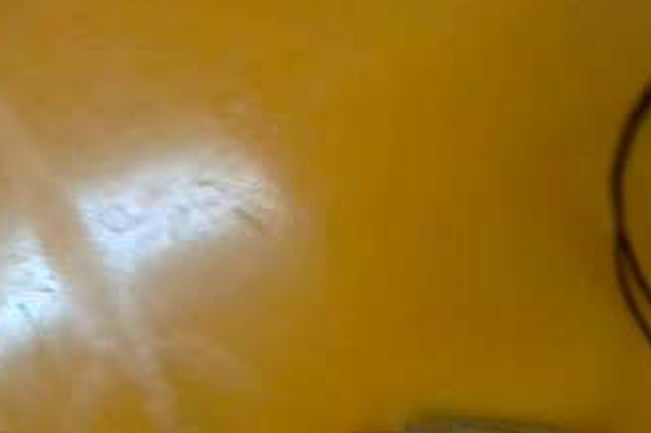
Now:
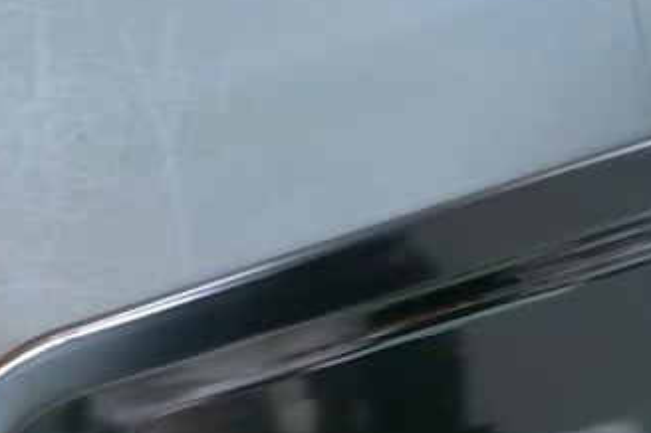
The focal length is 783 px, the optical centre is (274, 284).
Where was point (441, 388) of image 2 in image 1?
out of view
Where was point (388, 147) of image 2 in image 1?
out of view
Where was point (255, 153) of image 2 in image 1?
out of view
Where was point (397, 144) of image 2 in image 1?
out of view
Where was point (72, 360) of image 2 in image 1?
out of view
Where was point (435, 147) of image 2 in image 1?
out of view
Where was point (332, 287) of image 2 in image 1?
out of view
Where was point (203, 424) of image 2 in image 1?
out of view
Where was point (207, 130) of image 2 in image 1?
out of view
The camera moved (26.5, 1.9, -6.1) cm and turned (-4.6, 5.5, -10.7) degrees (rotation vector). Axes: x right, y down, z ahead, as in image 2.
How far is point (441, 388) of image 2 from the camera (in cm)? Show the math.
In image 1: out of view, so can't triangulate
Estimated depth ≈ 16.3 cm
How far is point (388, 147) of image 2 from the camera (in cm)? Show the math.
In image 1: out of view, so can't triangulate
Estimated depth ≈ 15.4 cm
